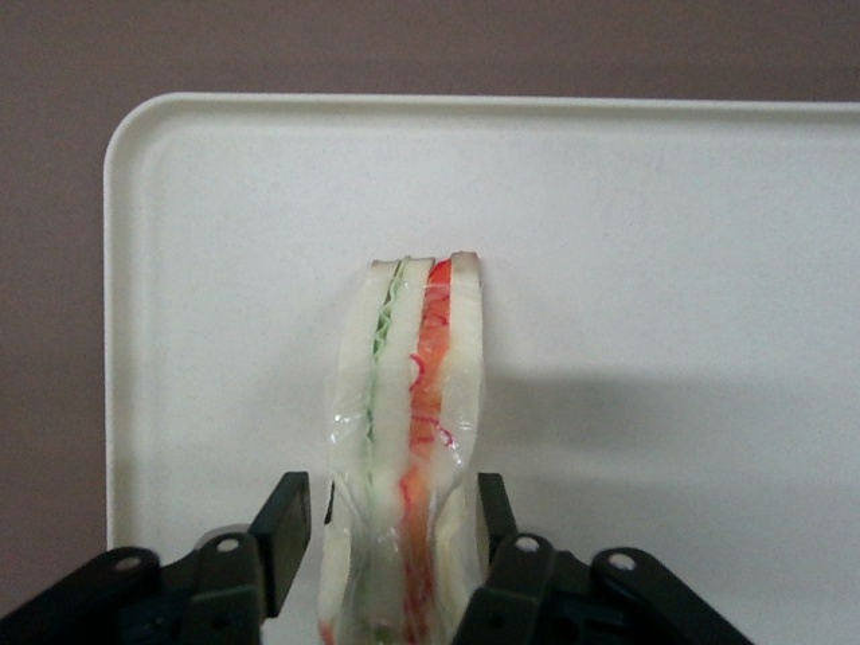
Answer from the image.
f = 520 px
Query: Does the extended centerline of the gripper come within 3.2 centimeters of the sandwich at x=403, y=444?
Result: yes
